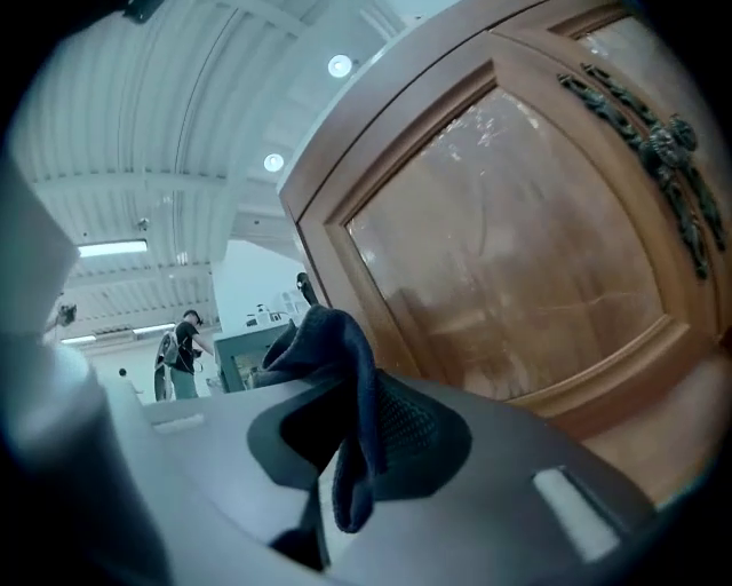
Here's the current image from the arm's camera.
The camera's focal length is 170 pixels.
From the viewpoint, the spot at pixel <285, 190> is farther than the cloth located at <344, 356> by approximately 0.105m.
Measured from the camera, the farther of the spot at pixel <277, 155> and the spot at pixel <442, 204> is the spot at pixel <277, 155>.
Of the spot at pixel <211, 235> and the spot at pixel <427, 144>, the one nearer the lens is the spot at pixel <427, 144>.
